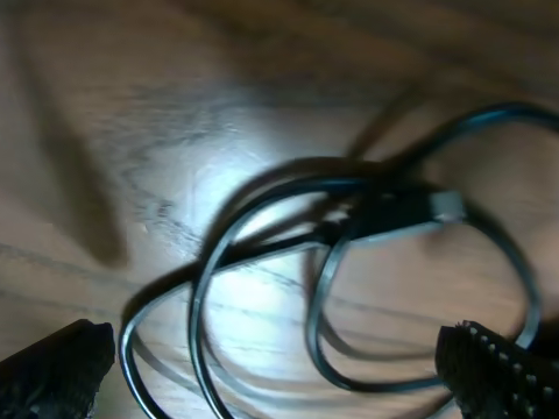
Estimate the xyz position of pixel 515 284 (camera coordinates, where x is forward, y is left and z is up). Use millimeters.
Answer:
(121, -76, -24)

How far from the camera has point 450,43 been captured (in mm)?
80

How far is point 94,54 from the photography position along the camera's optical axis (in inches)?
3.00

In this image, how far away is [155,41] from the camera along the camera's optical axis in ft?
0.248

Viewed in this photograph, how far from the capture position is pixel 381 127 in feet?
0.292

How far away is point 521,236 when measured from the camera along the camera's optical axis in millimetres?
110

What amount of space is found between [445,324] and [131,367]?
106 millimetres

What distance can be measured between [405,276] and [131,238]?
8.0 cm

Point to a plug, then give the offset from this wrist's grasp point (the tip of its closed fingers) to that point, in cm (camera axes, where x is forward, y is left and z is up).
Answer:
[416,212], offset (0.1, -3.6, 3.3)

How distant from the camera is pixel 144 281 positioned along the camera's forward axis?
0.357ft

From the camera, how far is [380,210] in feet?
0.323

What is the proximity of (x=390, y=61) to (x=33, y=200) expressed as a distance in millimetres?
90

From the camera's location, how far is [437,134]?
9.1cm

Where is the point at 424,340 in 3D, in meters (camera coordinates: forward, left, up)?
(0.132, -0.051, -0.046)

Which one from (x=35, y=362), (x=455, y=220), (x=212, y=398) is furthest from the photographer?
(x=212, y=398)

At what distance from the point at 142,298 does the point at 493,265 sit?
107 millimetres

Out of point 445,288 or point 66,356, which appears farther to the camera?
point 445,288

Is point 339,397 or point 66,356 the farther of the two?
point 339,397
